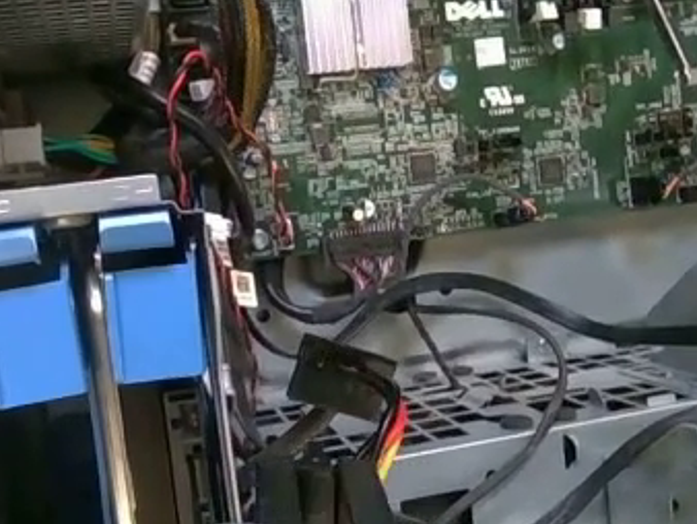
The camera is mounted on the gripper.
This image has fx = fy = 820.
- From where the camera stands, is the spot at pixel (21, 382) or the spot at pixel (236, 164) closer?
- the spot at pixel (21, 382)
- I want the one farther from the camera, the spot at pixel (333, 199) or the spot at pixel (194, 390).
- the spot at pixel (333, 199)
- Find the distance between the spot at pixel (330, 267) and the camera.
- roughly 338 millimeters
